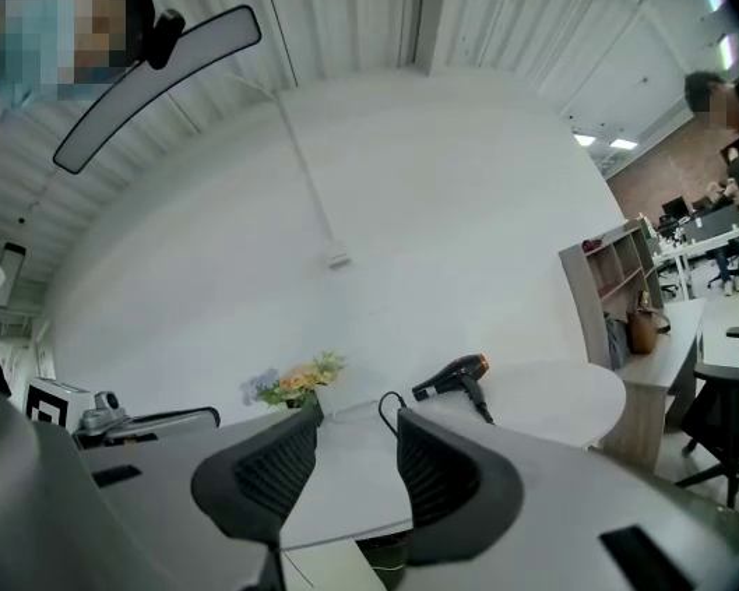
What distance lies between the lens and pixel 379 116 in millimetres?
998

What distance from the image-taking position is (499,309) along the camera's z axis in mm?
835

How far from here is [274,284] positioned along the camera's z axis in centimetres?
81.2

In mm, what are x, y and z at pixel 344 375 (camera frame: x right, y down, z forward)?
(-93, 305, 767)

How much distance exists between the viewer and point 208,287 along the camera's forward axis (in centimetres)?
79.5

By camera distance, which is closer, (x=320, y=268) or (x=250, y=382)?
(x=250, y=382)

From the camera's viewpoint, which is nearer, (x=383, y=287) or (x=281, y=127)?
(x=383, y=287)

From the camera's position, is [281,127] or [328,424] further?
[281,127]

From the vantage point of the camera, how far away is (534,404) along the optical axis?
0.38 m

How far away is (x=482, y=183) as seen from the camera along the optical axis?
0.94 meters

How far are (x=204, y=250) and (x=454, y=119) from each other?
1.56m

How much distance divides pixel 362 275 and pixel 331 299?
0.507ft

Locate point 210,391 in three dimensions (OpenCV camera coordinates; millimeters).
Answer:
(-688, 422, 715)

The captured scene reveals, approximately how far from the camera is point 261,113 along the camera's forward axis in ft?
3.27

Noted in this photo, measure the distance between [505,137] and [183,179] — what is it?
6.441 feet

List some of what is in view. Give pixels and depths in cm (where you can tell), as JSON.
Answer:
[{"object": "dryer", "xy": [454, 375], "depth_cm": 59.7}, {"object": "plug", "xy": [401, 403]}]

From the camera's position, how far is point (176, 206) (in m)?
0.86

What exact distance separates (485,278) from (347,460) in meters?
0.84
